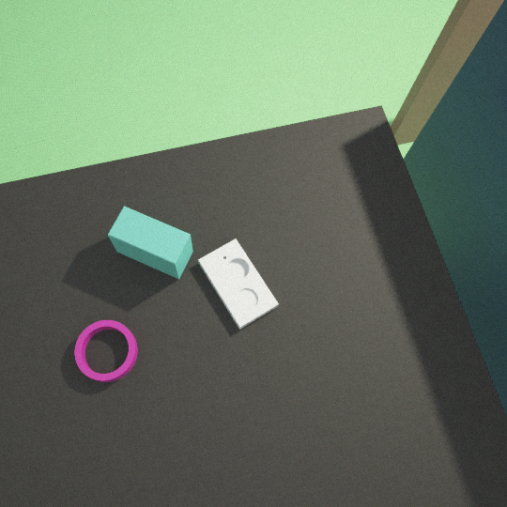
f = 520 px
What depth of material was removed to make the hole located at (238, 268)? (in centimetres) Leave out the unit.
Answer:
0.9
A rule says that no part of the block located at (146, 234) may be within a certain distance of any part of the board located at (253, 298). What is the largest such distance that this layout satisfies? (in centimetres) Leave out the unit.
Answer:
1.8
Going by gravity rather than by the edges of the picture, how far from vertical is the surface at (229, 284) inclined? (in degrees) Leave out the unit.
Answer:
90
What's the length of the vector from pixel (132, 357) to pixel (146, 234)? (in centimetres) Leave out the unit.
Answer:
19.8
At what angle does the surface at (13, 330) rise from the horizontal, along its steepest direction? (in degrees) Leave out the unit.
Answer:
0
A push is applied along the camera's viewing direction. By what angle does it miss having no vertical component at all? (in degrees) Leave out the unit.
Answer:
70
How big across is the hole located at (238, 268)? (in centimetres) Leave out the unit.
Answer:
3.8
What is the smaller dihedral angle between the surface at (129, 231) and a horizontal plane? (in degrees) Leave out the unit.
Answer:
0
